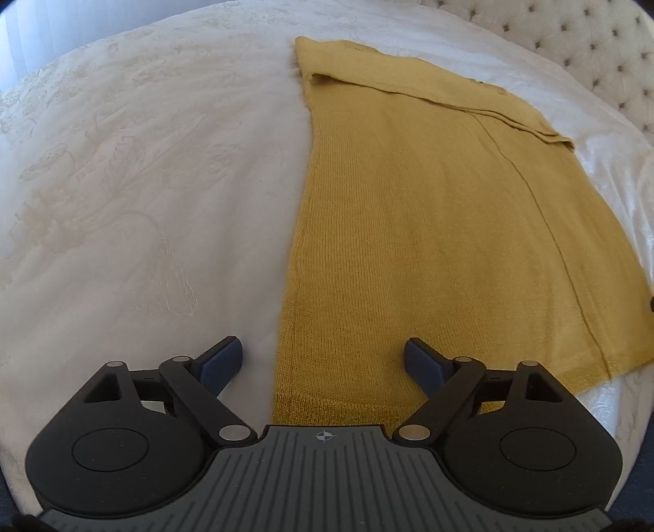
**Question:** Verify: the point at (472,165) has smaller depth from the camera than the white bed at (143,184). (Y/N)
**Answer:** N

